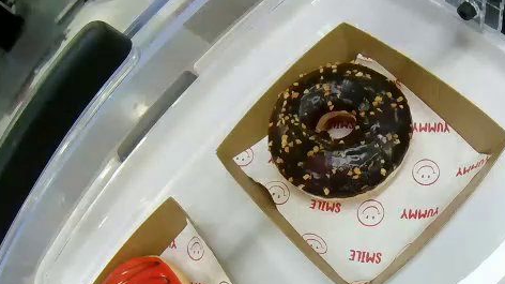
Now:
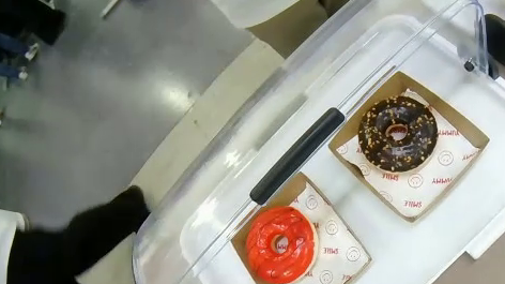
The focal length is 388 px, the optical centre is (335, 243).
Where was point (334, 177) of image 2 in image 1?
[230, 207]
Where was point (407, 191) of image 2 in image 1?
[355, 232]
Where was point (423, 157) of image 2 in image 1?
[384, 169]
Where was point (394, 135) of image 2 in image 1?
[332, 131]
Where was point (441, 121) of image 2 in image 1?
[418, 107]
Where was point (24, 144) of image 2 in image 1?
out of view
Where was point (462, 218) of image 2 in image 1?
out of view
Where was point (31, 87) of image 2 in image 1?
out of view
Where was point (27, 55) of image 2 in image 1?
out of view
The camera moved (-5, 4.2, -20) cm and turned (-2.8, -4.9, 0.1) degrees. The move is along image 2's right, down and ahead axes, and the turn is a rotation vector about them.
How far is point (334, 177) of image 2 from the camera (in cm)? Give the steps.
In image 1: (230, 207)
Lens distortion: small
Without the rotation = (230, 207) rotated by (2.8, 4.9, -0.1) degrees = (264, 189)
Shift in x = 264 - 334 = -70 px
Pixels from centre = 264 - 335 = -71 px
Depth = (focal length · move right - pixels from centre · move ahead) / shift = (388 · (-5) - (-71) · (-20)) / (-70) = (-1940 - 1420) / (-70) = -3360 / (-70) = 48.0 cm
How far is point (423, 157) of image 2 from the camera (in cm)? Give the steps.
In image 1: (384, 169)
Lens distortion: small
Without the rotation = (384, 169) rotated by (2.8, 4.9, -0.1) degrees = (419, 148)
Shift in y = 148 - 157 = -9 px, too small to triangulate
Estimated depth ≈ 41.9 cm
